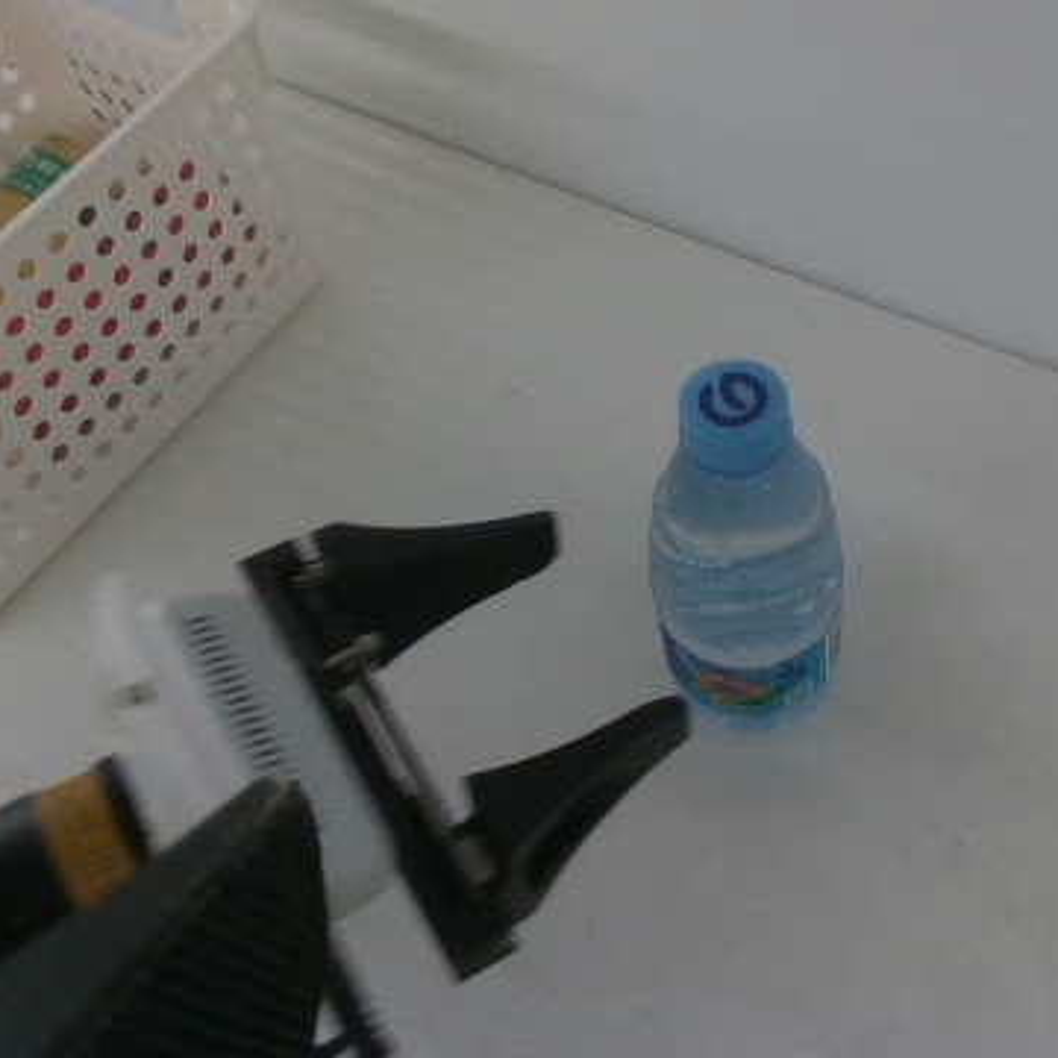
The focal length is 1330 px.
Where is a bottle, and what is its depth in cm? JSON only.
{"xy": [745, 559], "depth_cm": 40.1}
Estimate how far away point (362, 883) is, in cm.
29.7
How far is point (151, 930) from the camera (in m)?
0.088
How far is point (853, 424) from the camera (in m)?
0.572
